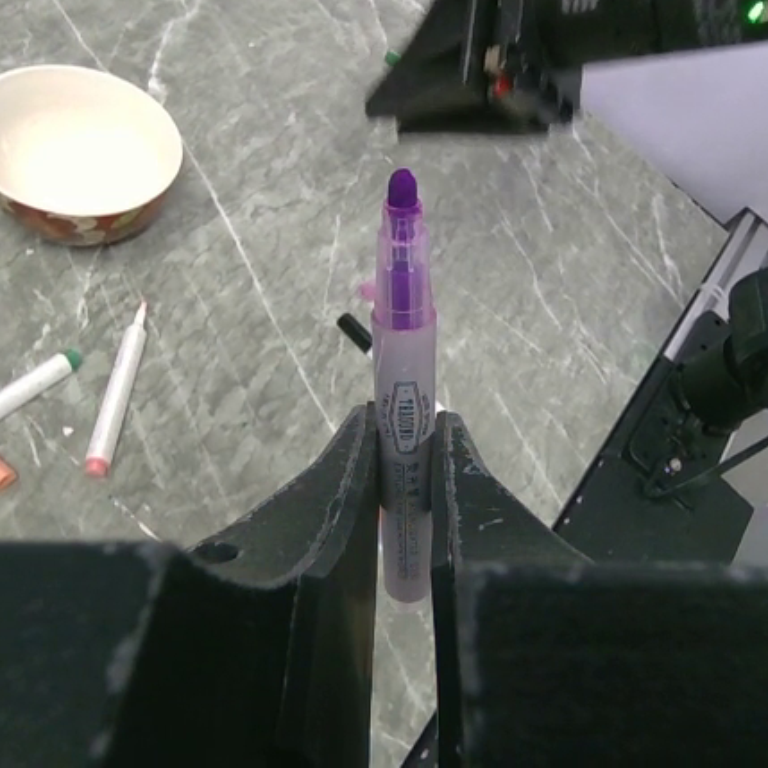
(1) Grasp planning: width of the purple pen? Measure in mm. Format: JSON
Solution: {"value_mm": 10}
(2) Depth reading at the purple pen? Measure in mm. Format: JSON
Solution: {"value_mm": 113}
